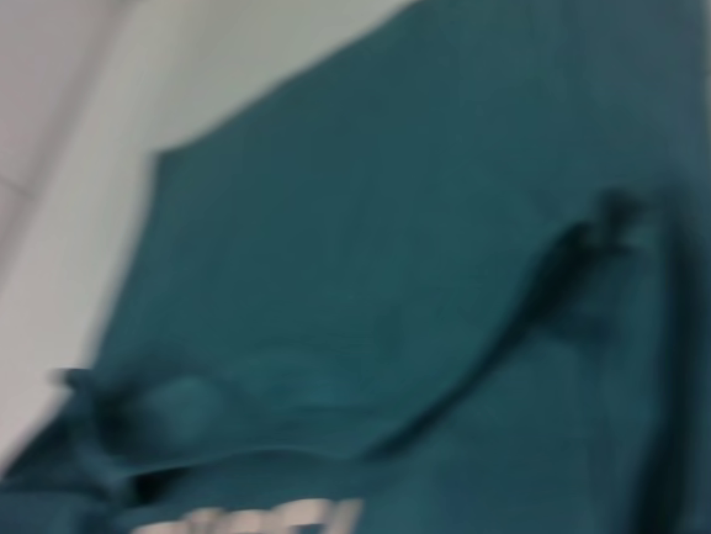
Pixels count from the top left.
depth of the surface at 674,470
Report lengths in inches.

10.7 inches

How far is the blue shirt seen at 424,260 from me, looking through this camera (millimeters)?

406 millimeters

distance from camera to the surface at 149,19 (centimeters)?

91.3 centimeters

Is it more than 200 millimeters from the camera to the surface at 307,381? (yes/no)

yes

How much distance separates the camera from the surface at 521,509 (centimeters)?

30.1 centimeters

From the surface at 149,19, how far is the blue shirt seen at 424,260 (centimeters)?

65.2 centimeters

